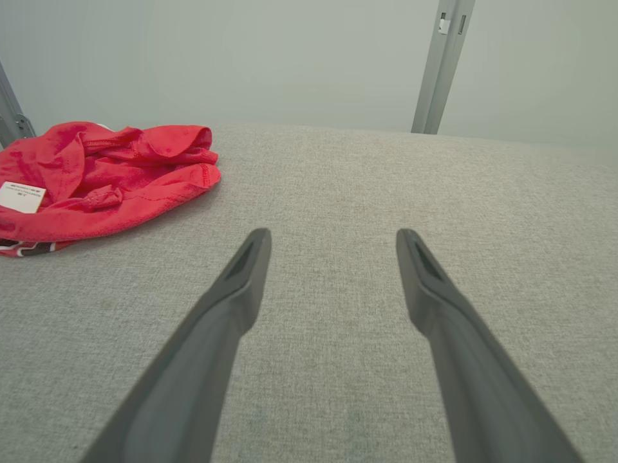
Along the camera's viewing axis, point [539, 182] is 12.6 inches out.
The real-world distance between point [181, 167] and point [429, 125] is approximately 24.8 inches.
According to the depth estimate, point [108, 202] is 9.5 inches from the camera.
